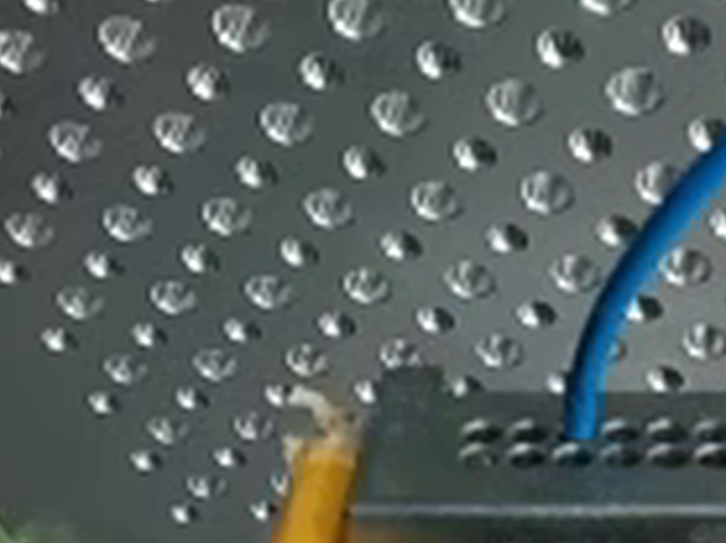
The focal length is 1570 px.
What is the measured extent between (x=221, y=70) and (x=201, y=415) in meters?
0.100

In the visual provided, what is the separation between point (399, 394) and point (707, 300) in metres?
0.165

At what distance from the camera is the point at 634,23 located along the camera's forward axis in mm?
237

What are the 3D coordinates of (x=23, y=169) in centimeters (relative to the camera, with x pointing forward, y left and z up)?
(29.6, 6.0, 1.8)

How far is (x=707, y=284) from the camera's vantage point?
0.907 ft

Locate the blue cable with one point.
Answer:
(603, 321)

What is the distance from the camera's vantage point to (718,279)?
10.84 inches

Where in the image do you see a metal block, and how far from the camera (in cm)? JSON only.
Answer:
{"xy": [629, 488], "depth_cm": 11.3}

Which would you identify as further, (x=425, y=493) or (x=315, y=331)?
(x=315, y=331)

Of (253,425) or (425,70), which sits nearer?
(425,70)

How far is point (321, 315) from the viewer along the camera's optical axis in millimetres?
308

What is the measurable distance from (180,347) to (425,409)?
206 millimetres

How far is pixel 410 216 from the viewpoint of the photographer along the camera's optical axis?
0.281 m

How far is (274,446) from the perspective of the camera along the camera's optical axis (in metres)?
0.346

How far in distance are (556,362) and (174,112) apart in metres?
0.087

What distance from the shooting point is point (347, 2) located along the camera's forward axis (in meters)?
0.250

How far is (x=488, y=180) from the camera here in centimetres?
27.0

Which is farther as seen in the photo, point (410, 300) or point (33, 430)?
point (33, 430)

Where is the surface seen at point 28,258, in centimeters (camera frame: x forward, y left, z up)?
(31.5, 6.3, 0.2)
